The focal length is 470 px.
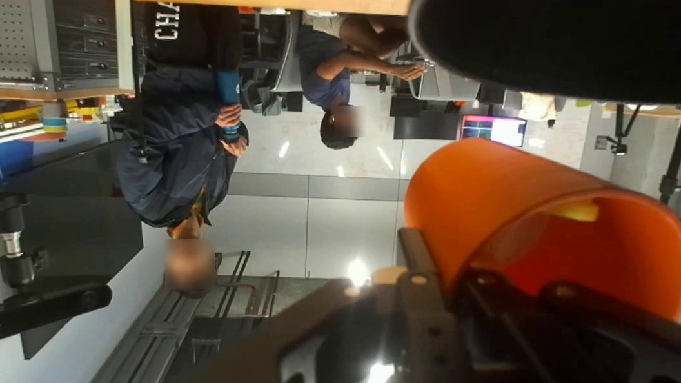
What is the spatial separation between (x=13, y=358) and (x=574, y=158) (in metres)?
4.99

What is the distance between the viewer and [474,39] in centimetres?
15.9

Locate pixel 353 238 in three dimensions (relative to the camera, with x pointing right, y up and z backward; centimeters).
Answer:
(14.5, -52.5, -521.5)

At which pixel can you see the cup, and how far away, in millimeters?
(483, 193), 139 millimeters

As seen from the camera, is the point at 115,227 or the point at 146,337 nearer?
the point at 115,227

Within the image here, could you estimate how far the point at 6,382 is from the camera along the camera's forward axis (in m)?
2.31

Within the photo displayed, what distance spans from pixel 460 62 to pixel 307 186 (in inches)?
193.29

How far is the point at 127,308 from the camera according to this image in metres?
3.75

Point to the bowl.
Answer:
(580, 31)

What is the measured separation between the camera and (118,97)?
86.42 inches

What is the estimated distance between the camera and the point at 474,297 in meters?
0.12

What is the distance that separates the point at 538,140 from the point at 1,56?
464.2cm

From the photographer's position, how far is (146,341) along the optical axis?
3735 mm

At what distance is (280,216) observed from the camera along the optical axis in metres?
5.13

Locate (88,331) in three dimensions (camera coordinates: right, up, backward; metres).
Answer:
(-1.677, -0.931, -3.120)

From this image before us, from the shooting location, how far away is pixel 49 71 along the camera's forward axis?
1.58 m

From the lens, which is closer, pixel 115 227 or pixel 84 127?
pixel 84 127

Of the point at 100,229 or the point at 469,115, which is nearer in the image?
the point at 100,229

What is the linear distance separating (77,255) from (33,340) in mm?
683
